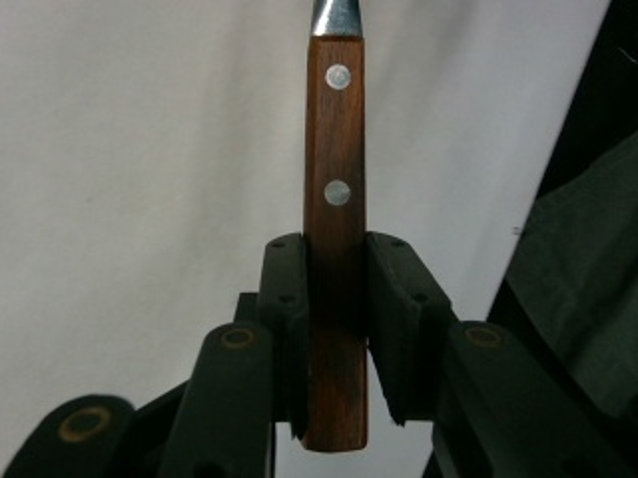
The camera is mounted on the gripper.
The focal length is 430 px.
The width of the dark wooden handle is 0.4 in.
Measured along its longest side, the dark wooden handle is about 3.3 in.
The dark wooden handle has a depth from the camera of 3.5 in.
